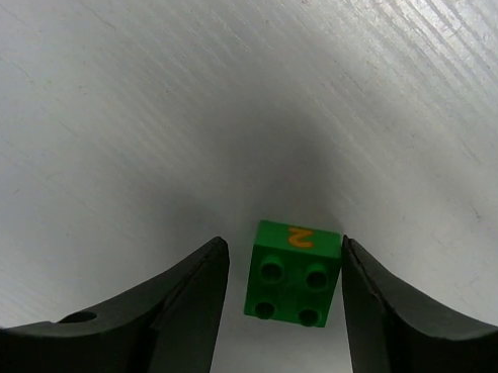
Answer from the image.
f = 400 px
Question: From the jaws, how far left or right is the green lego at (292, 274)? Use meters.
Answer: Right by 0.003 meters

